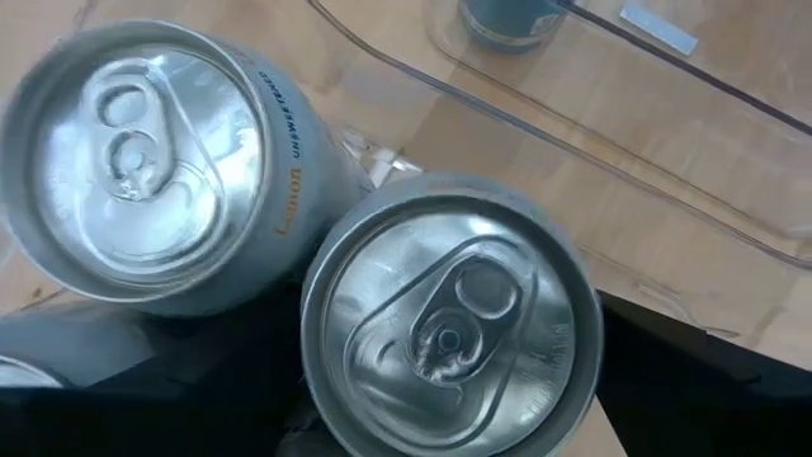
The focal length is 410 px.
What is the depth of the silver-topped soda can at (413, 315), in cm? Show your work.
Physical size ≈ 5.9 cm
Endpoints: (302, 315), (600, 315)
Size in the image = 600 − 302 = 298 px
Depth = focal length × physical size / size in the image = 410 × 5.9 / 298 = 8.1 cm
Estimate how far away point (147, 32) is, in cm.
8.2
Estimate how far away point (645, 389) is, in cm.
8.0
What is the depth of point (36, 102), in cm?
8.2
